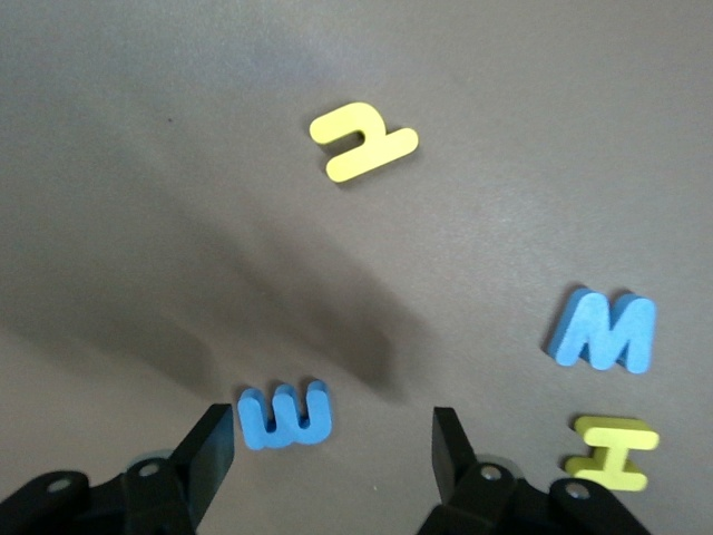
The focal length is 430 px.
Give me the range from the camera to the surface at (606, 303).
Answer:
about 16.6 centimeters
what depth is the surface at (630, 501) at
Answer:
about 19.5 centimeters
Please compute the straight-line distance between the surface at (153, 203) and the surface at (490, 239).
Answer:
about 12.8 centimeters
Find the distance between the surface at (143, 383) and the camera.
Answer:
about 17.6 centimeters
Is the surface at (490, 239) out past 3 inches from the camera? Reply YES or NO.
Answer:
YES
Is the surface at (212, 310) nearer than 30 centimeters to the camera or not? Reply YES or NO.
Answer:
YES
